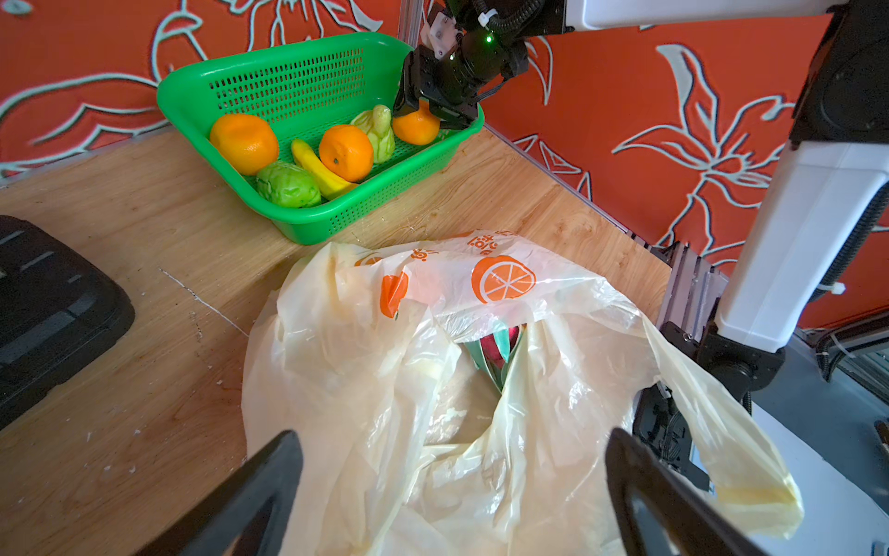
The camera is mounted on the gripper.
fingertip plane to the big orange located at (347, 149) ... 379mm
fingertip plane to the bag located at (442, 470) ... 128mm
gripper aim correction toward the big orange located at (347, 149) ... Left: 134mm, up: 33mm
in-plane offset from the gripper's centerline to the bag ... Left: 6mm, down: 214mm
